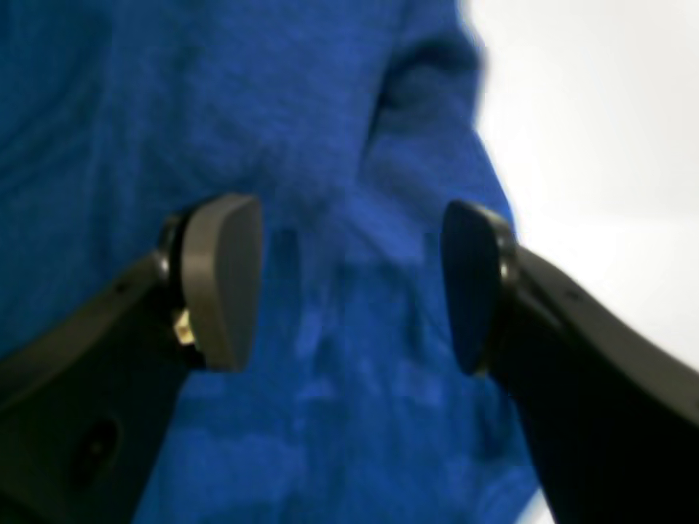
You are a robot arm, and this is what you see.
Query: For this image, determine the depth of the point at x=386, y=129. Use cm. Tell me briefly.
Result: Somewhere near 16.8 centimeters.
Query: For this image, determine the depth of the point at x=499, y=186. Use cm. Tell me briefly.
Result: Somewhere near 16.9 centimeters.
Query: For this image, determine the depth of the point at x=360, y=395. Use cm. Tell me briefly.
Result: Somewhere near 17.9 centimeters.
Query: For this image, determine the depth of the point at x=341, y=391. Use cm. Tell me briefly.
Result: Somewhere near 18.0 centimeters.
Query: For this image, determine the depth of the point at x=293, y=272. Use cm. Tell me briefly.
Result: Somewhere near 17.6 centimeters.
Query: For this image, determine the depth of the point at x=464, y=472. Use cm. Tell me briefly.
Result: Somewhere near 18.0 centimeters.
